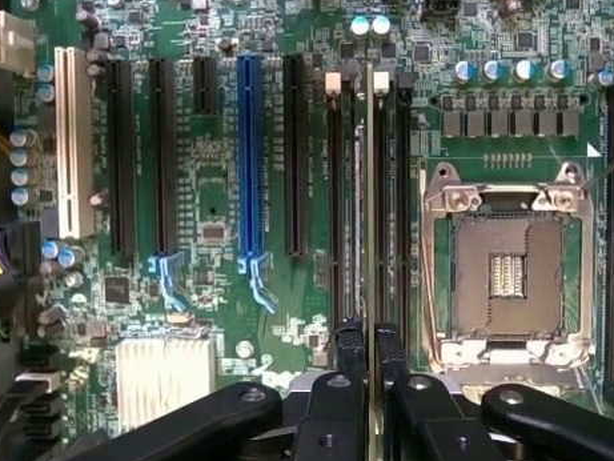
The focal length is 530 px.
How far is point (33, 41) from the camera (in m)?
0.24
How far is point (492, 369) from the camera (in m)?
0.23
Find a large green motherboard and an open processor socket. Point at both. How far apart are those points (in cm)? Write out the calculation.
Large green motherboard: at (216, 192), depth ~ 24.5 cm
Open processor socket: at (506, 259), depth ~ 23.6 cm
Gap in the image plane ~ 13.6 cm
Depth gap = 24.5 - 23.6 = 0.9 cm
Distance = sqrt(gap in the image plane**2 + depth gap**2) = sqrt(13.6**2 + 0.9**2) = 13.6 cm
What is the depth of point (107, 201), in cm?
24.5
